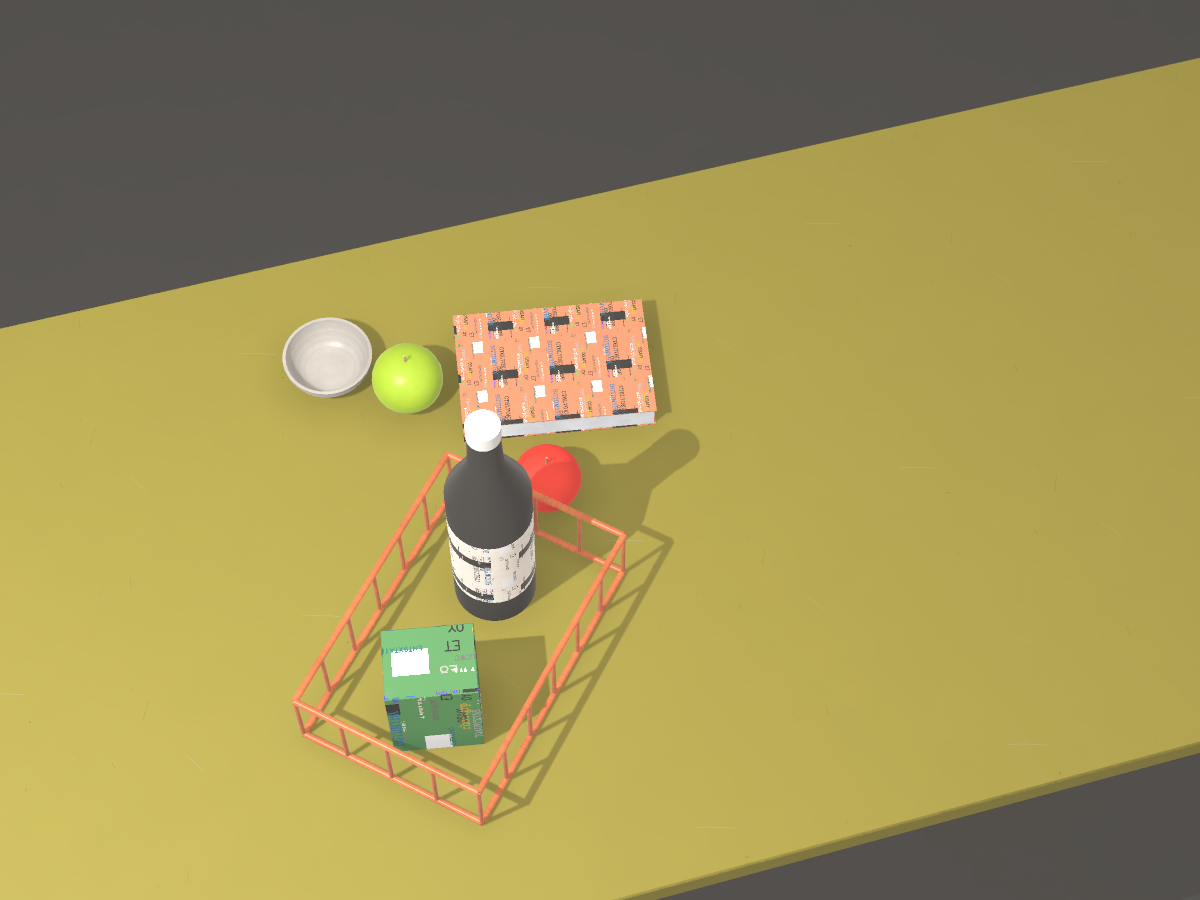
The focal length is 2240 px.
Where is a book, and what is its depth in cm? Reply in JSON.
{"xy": [557, 368], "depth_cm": 216.8}
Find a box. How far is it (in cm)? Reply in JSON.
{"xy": [432, 687], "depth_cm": 190.6}
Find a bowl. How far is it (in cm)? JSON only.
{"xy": [327, 357], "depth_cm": 219.9}
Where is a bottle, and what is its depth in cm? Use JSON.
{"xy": [490, 524], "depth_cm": 190.2}
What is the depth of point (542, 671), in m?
2.045
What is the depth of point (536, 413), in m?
2.143
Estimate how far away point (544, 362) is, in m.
2.171
